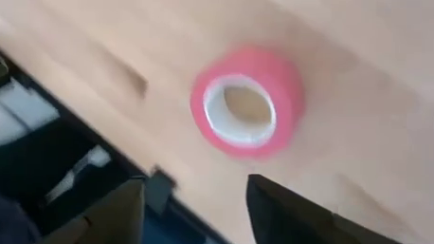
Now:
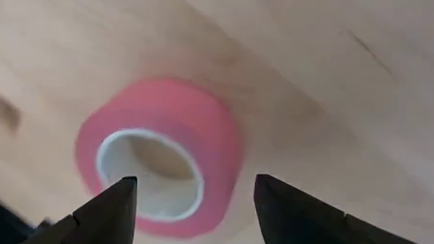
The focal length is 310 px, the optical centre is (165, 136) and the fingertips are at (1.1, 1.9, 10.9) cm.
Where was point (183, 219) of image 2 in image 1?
[261, 143]
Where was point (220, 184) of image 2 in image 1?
[288, 118]
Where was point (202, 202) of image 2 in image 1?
[275, 131]
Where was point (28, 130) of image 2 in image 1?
[152, 94]
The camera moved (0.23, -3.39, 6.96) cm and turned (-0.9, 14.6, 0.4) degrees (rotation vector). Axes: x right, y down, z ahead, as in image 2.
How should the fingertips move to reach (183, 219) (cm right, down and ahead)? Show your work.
Match in image 1: (261, 143)
Lens distortion: small
Corrected for the turn = (261, 143) rotated by (0.9, -14.6, -0.4) degrees = (179, 138)
Parallax in y = 138 - 219 = -81 px
Pixels from centre = 138 - 136 = 2 px
Depth = (focal length * move down - pixels from centre * move ahead) / parallax = (310 * (-3.39) - 2 * 6.96) / (-81) = (-1050.9 - 13.92) / (-81) = -1064.82 / (-81) = 13.1 cm
Right of the camera = (x - centre x) * depth / focal length = (183 - 165) * 13.1 / 310 = 0.8 cm
Down from the camera = (y - centre y) * depth / focal length = (219 - 136) * 13.1 / 310 = 3.5 cm
Offset = (right, down, depth) - fingertips = (0.8, 3.5, 13.1) - (1.1, 1.9, 10.9) = (-0.3, 1.6, 2.2) cm
Between the fingers? no
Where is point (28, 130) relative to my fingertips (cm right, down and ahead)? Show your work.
Match in image 1: (152, 94)
Lens distortion: small
Corrected for the turn = (152, 94) rotated by (0.9, -14.6, -0.4) degrees = (70, 87)
Parallax in y = 87 - 130 = -43 px
Pixels from centre = 87 - 136 = -49 px
Depth = (focal length * move down - pixels from centre * move ahead) / parallax = (310 * (-3.39) - (-49) * 6.96) / (-43) = (-1050.9 - (-341.04)) / (-43) = -709.86 / (-43) = 16.5 cm
Right of the camera = (x - centre x) * depth / focal length = (28 - 165) * 16.5 / 310 = -7.3 cm
Down from the camera = (y - centre y) * depth / focal length = (130 - 136) * 16.5 / 310 = -0.3 cm
Offset = (right, down, depth) - fingertips = (-7.3, -0.3, 16.5) - (1.1, 1.9, 10.9) = (-8.4, -2.2, 5.6) cm
Between the fingers? no
